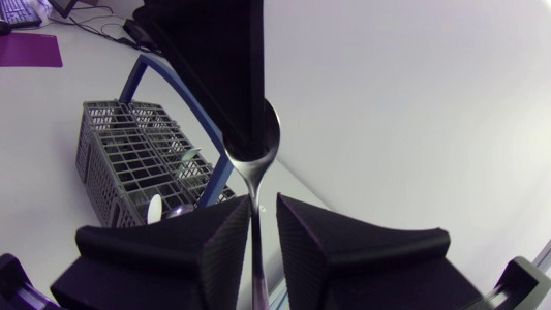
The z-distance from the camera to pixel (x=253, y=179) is 5 inches.
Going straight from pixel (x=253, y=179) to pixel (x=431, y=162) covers 27 inches.
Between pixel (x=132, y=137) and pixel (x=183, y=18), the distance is 10 inches.
